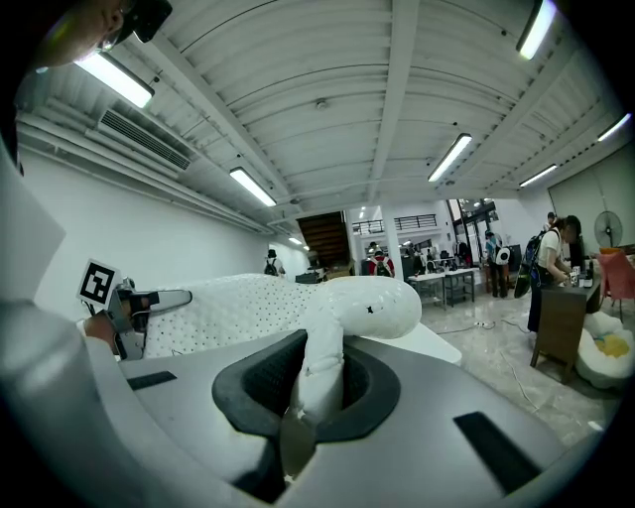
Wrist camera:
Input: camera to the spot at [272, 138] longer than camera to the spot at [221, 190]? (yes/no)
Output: no
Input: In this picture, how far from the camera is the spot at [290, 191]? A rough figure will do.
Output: 2.8 m
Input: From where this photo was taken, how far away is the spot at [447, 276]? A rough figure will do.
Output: 2.7 m
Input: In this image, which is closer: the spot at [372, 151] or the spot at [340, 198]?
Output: the spot at [372, 151]
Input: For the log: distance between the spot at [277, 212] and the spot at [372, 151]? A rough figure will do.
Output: 2.7 m
